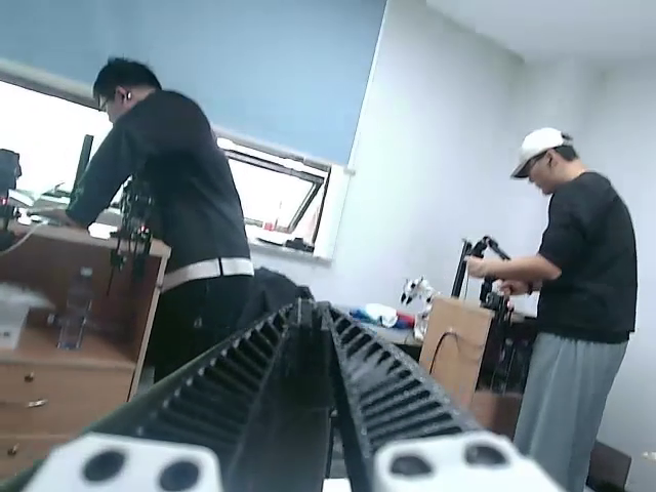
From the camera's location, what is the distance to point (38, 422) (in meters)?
1.232

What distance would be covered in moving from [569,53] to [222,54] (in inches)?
88.36

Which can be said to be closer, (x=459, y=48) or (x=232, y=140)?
(x=232, y=140)

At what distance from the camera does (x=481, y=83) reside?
3163 mm

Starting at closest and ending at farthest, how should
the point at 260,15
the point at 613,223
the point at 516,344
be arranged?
the point at 613,223
the point at 516,344
the point at 260,15

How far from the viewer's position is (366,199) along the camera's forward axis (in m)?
2.903

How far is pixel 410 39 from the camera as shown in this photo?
2874 mm

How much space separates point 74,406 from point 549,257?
166.7 cm

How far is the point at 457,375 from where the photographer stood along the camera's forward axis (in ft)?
6.400

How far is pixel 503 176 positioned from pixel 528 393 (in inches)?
73.42

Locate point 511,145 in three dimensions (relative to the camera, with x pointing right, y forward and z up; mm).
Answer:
(1254, 3344, 732)

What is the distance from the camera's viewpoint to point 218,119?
242.8 centimetres

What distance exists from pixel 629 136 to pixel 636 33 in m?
0.598

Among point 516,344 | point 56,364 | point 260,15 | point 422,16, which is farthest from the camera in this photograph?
point 422,16

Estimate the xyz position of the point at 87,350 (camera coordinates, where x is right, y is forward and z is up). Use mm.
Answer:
(-727, 1348, -301)

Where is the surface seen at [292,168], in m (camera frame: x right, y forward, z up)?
(-0.264, 2.681, 0.452)

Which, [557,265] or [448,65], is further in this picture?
[448,65]

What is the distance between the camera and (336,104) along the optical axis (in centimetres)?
269.7

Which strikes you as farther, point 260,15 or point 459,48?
point 459,48

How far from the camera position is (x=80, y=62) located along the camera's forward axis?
2134 millimetres

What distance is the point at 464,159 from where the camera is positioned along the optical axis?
3181 mm

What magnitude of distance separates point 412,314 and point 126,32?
2045mm

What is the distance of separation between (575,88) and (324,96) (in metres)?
1.727
